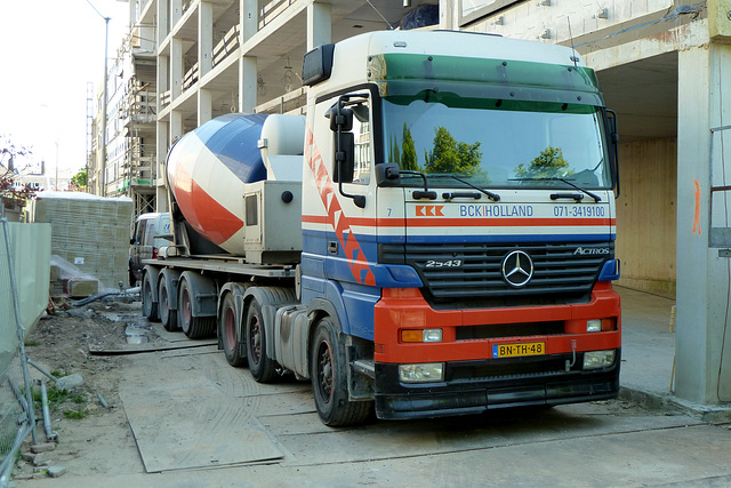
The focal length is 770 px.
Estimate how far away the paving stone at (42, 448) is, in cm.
630.5
